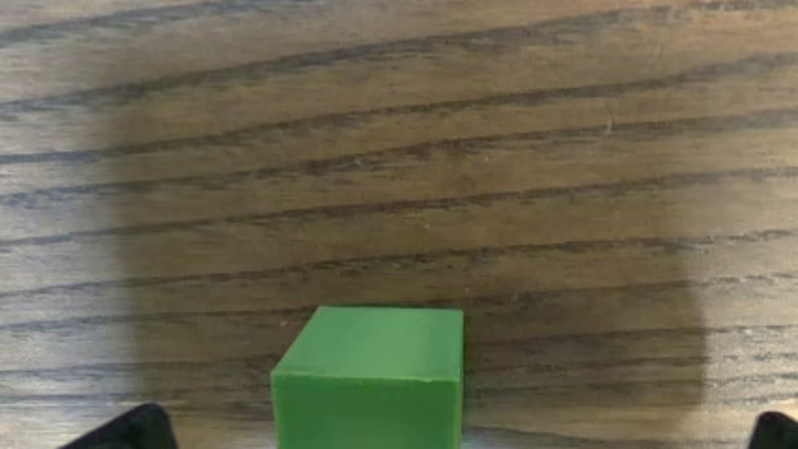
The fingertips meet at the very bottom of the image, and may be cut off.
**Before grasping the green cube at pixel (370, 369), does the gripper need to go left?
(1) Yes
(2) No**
(1)

